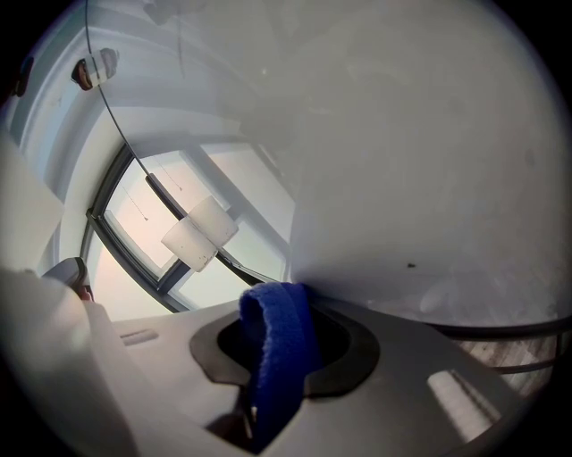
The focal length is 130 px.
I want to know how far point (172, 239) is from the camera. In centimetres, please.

21.7 cm

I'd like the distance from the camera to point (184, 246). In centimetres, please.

22.9 cm

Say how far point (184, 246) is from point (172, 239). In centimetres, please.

2.7 cm

